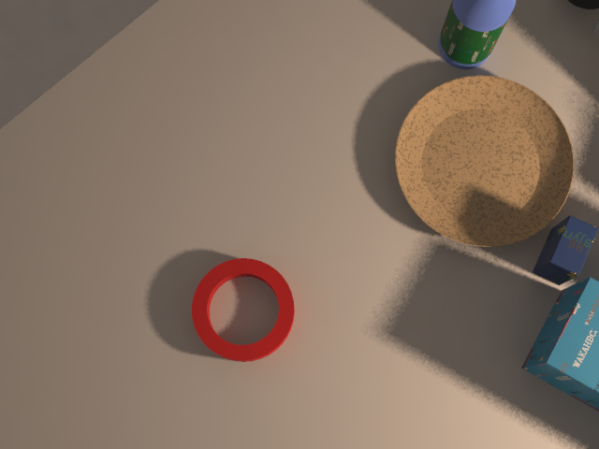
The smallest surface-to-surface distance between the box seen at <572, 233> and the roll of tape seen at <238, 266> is 10 inches.
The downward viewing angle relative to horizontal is 78 deg.
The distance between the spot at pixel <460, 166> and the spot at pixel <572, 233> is 6 inches.
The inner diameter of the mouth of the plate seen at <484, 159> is 8 inches.
